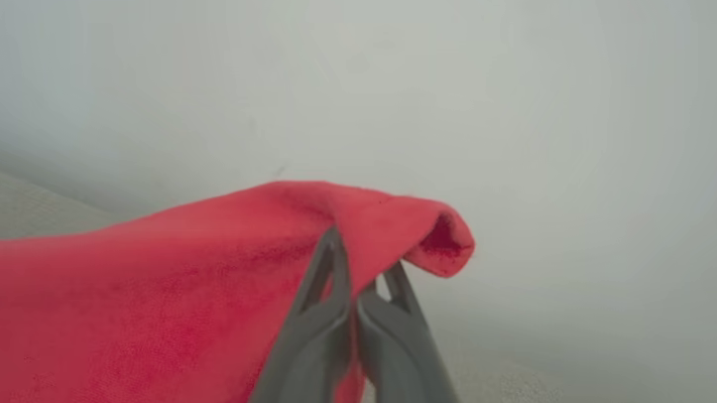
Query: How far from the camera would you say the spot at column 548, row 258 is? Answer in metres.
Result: 0.411 m
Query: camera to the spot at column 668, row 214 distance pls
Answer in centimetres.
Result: 36.3 cm
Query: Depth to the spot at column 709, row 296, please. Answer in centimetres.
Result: 38.7 cm
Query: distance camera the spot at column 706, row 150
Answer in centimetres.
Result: 33.2 cm
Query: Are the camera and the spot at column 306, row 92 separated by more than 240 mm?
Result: Yes
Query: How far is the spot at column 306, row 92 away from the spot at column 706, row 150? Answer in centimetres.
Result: 29.9 cm
